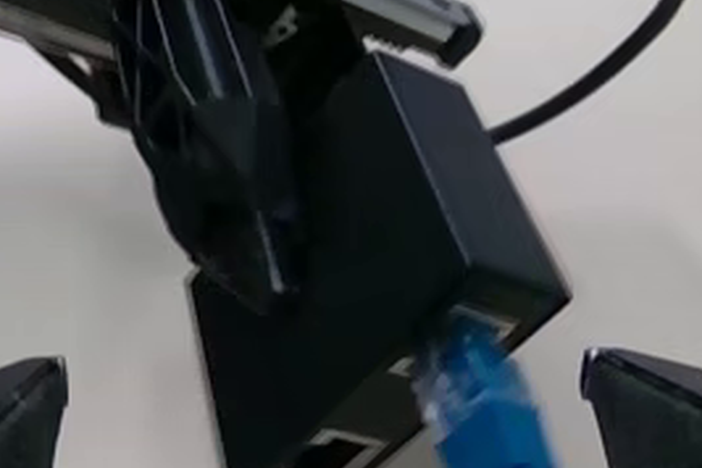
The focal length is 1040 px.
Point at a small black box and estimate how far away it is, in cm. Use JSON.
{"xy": [421, 230], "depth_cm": 13.7}
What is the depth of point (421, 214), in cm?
13.7
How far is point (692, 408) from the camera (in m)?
0.083
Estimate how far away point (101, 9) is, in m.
0.211
